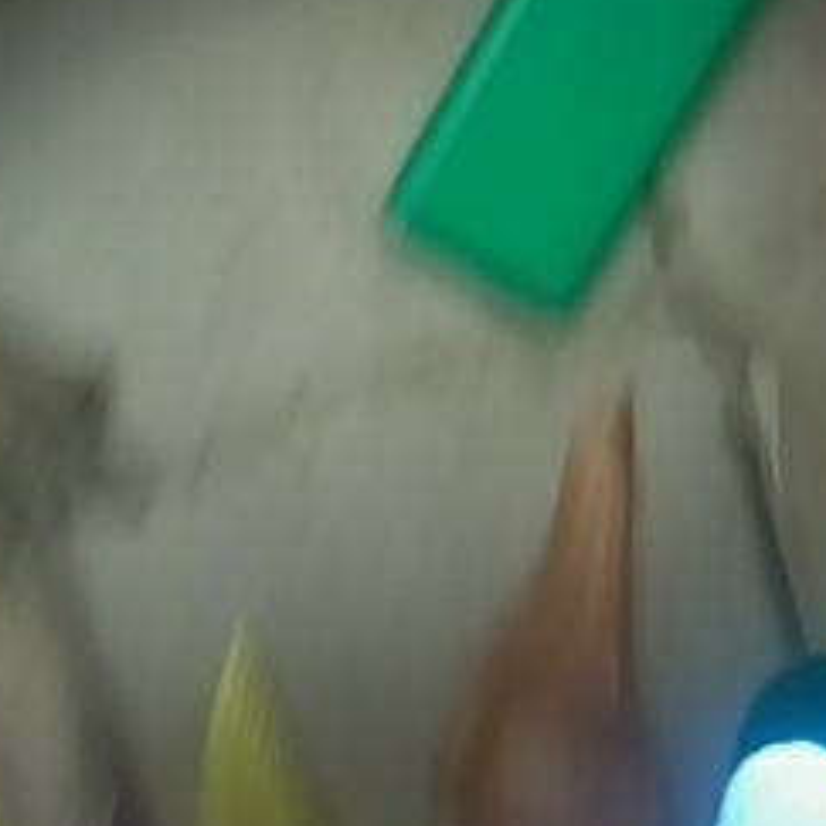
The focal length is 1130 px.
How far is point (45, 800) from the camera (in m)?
0.159
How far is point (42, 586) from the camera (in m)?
0.160
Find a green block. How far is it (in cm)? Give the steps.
Pixel: (596, 56)
Opposite edges: (498, 0), (693, 118)
Apparent size = sqrt((693 - 498)**2 + (118 - 0)**2) = 228 px
Actual size ~ 3.3 cm
Depth = focal length * actual size / apparent size = 1130 * 3.3 / 228 = 16.4 cm
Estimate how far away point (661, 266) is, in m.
0.163
